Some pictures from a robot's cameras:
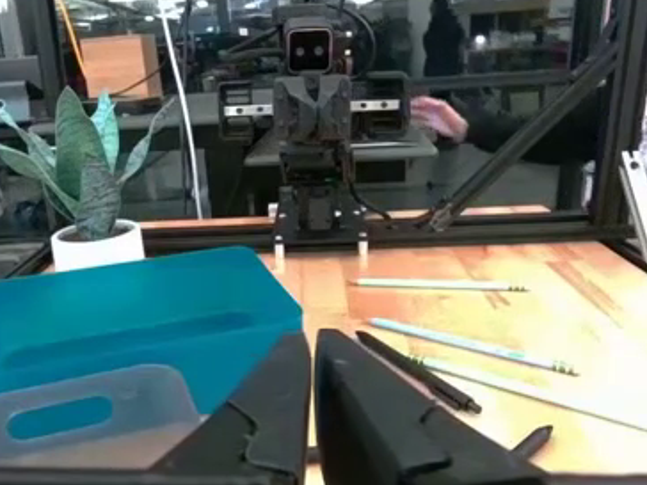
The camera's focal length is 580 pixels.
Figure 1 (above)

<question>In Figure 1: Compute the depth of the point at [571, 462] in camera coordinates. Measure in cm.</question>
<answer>36.8 centimeters</answer>
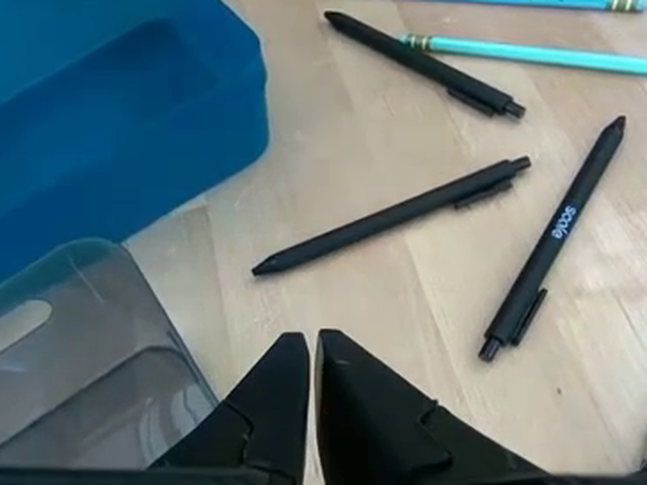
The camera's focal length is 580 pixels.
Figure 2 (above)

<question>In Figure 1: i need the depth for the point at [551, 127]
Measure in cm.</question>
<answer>72.0 centimeters</answer>
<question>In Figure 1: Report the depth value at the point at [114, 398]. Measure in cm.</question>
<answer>31.7 centimeters</answer>
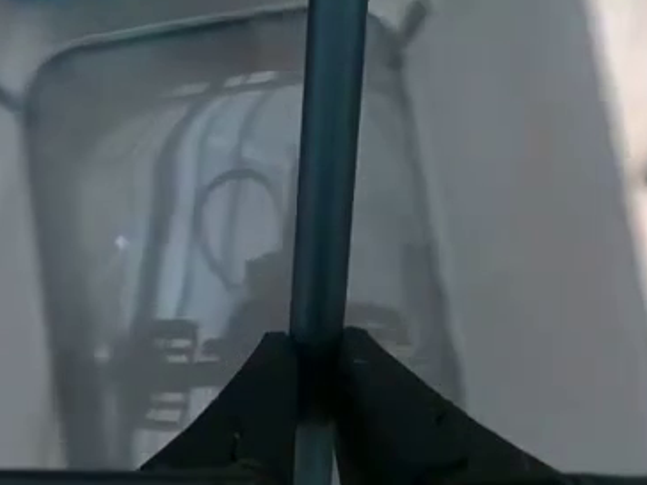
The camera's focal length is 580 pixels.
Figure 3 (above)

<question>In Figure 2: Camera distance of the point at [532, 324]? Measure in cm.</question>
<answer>25.6 centimeters</answer>
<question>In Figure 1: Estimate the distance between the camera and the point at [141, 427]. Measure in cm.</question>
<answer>32.7 centimeters</answer>
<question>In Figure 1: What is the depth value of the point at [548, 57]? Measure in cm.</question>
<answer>300.4 centimeters</answer>
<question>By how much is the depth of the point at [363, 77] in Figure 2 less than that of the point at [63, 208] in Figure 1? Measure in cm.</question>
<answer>24.3 centimeters</answer>
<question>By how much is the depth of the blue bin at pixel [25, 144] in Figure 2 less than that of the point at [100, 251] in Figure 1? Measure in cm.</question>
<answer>22.6 centimeters</answer>
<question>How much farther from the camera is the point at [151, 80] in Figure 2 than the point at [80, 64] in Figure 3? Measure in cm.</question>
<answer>19.9 centimeters</answer>
